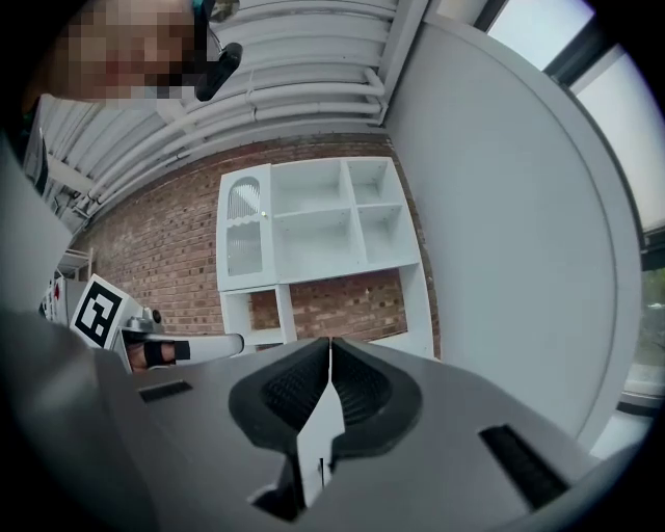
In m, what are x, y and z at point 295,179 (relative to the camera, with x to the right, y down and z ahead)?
(-0.225, -0.499, 0.868)

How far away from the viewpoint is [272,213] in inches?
27.79

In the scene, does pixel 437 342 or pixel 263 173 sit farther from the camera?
pixel 437 342

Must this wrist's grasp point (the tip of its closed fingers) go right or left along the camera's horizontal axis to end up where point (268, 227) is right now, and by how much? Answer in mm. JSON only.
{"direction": "left", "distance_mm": 284}

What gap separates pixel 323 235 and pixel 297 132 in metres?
1.035

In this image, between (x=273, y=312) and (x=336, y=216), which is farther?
(x=273, y=312)

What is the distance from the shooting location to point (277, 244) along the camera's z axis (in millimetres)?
738

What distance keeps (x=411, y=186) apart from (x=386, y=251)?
0.621 metres

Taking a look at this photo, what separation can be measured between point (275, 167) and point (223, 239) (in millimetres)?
463

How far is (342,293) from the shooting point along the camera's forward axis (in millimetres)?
963

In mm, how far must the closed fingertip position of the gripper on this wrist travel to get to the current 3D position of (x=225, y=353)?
125

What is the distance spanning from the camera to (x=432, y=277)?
1.019m

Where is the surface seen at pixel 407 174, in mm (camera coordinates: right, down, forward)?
(602, -707, 1094)

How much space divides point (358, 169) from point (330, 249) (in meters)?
0.512

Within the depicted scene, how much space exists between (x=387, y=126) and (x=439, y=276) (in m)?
1.421

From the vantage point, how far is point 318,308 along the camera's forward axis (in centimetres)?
94.0

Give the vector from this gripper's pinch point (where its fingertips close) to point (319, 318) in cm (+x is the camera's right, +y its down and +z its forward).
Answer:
(-7.6, 29.6, 82.5)

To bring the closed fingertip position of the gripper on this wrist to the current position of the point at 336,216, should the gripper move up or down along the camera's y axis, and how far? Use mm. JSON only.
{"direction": "up", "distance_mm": 292}

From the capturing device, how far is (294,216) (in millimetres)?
728

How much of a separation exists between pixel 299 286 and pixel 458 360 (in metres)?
1.160

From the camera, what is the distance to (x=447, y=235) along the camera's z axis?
836 mm

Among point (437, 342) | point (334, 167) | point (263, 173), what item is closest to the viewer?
point (263, 173)

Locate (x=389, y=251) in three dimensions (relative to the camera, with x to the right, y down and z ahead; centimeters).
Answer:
(34.9, -6.2, 94.0)

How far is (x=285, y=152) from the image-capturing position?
109.7cm

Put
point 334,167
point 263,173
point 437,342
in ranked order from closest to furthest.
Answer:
point 263,173 → point 334,167 → point 437,342

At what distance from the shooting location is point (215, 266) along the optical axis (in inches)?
36.43

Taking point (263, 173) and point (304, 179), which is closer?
point (263, 173)
